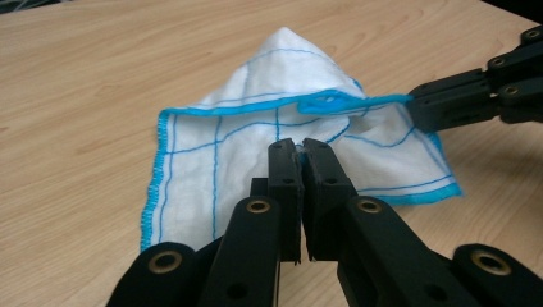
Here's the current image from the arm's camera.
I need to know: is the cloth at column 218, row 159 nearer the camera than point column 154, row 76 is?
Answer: Yes.
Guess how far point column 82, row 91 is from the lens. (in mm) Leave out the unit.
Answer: 237
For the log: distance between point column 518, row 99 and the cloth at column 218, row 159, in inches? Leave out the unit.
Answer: 6.6
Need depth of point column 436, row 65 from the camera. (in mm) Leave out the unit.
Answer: 286
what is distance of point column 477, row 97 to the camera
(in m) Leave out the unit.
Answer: 0.149
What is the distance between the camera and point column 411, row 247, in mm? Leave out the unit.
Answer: 57
